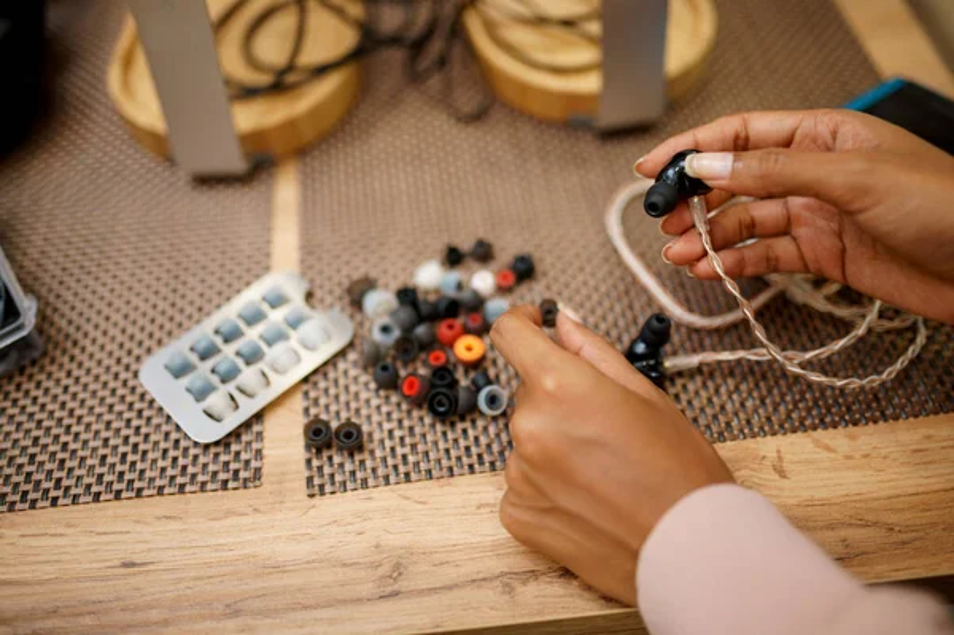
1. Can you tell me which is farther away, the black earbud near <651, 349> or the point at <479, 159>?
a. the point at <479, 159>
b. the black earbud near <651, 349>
a
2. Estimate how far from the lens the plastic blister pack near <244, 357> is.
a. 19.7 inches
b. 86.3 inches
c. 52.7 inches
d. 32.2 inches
a
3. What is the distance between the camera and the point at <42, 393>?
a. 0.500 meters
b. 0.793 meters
a
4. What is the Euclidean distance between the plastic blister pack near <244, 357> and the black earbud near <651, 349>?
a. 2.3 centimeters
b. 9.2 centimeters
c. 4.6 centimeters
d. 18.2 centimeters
d
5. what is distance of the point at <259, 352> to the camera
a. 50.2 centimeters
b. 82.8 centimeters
a
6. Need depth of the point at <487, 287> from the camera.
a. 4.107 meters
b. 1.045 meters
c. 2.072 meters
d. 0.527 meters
d
